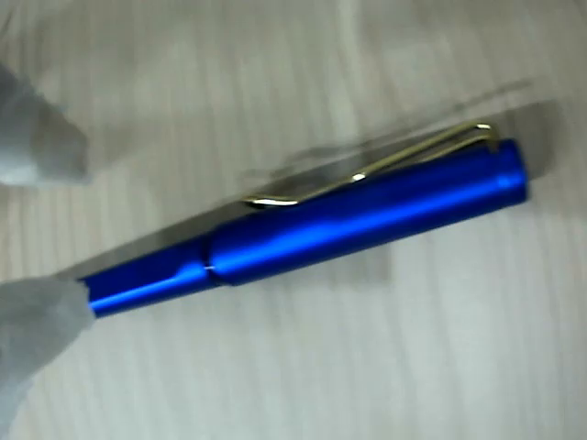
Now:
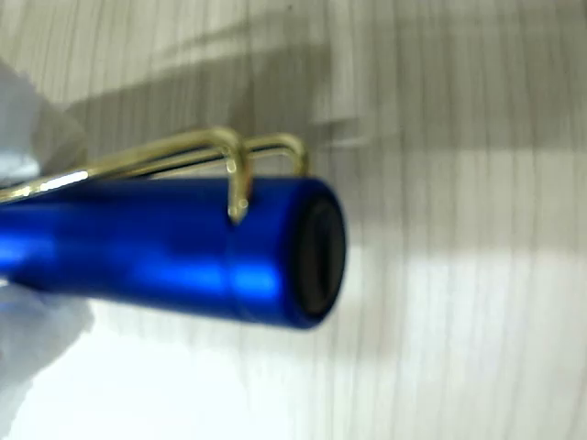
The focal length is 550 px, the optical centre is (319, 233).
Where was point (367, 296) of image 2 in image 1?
[524, 242]
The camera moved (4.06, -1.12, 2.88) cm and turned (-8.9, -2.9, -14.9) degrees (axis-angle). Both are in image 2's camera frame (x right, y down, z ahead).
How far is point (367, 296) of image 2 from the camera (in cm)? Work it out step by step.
In image 1: (524, 242)
Lens distortion: too large to triangulate
Depth ≈ 7.3 cm
